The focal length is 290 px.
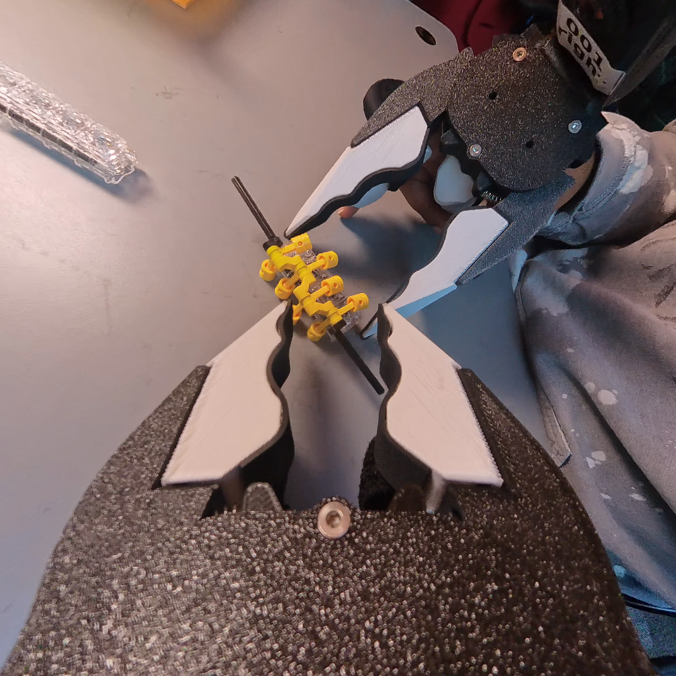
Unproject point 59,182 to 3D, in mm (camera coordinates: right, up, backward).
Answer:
(-148, 83, -153)

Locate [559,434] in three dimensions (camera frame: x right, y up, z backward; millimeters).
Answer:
(167, -72, -216)

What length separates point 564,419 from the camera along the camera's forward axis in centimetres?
21.3

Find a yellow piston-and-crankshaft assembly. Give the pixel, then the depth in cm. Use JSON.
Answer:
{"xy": [308, 287], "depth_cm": 16.3}

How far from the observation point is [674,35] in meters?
0.087

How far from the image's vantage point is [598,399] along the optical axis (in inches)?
7.60

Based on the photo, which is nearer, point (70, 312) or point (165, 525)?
point (165, 525)

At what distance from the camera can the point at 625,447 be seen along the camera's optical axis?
7.08 inches

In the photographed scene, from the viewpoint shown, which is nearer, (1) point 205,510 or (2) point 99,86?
(1) point 205,510

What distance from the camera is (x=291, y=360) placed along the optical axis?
0.556 ft

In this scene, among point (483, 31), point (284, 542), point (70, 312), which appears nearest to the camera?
point (284, 542)

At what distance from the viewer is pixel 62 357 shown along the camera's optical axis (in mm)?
129

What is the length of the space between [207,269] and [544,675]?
0.187 metres

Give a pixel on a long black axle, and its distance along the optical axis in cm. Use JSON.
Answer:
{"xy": [252, 210], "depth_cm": 17.9}

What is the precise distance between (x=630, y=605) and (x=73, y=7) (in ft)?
2.063

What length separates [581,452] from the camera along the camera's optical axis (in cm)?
20.4

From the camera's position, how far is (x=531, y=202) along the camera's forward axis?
0.150 m

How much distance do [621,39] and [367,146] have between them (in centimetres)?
10.4

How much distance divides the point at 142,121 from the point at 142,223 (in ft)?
0.264
